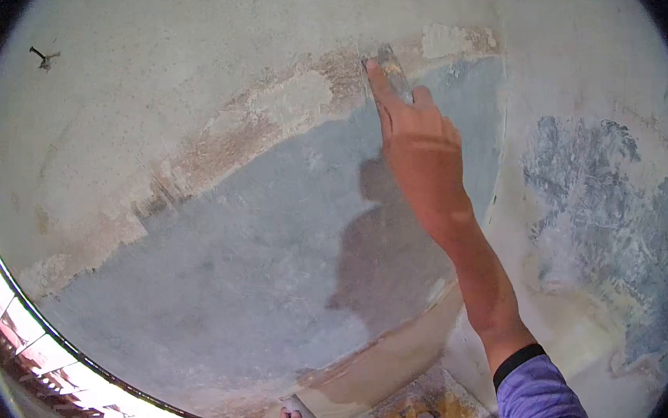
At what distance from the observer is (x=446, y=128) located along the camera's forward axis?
193 millimetres

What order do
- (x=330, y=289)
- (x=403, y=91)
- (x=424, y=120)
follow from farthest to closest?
(x=330, y=289) → (x=403, y=91) → (x=424, y=120)

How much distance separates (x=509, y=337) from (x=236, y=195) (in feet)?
1.260

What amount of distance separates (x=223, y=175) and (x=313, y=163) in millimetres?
100

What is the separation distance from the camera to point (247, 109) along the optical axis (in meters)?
0.208

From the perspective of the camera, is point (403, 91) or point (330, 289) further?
point (330, 289)

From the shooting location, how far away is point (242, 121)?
0.694 feet

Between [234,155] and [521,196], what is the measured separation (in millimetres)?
627

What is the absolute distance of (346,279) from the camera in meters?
0.388

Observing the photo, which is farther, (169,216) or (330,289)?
(330,289)

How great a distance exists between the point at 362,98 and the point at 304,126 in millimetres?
79

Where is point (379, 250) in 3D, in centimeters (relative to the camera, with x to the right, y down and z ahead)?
(7.6, 6.9, 39.3)

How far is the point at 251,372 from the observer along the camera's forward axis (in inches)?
15.42

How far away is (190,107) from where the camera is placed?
0.585 ft

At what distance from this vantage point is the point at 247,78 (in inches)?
7.63

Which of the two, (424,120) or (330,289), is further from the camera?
(330,289)

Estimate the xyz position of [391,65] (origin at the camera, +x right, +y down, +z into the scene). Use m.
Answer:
(0.063, -0.157, 0.225)

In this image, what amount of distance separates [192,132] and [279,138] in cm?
8.9

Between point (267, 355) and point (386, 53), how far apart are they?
512 mm

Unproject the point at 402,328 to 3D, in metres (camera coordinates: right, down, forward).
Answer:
(0.198, 0.345, 0.623)

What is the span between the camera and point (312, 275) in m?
0.346

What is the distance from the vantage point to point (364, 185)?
0.321 meters

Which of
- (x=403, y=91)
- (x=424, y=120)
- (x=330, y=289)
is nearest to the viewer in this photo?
(x=424, y=120)
